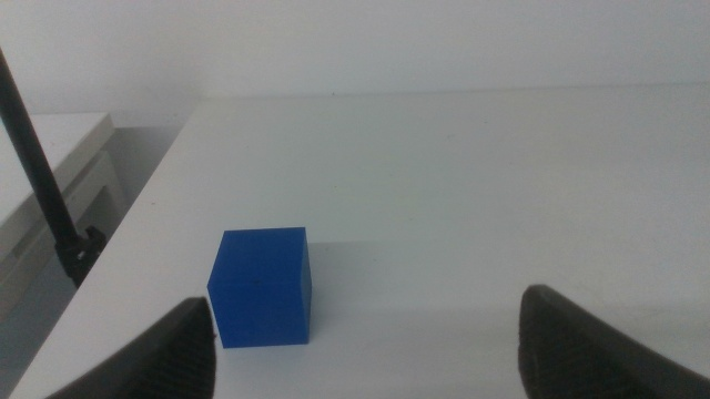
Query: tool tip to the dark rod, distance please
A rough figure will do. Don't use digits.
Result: three hundred eighty-nine millimetres
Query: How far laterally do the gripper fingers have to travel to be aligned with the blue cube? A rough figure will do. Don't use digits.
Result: fifty-three millimetres to the left
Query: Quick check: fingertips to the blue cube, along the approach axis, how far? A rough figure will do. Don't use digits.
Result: one hundred thirty-three millimetres
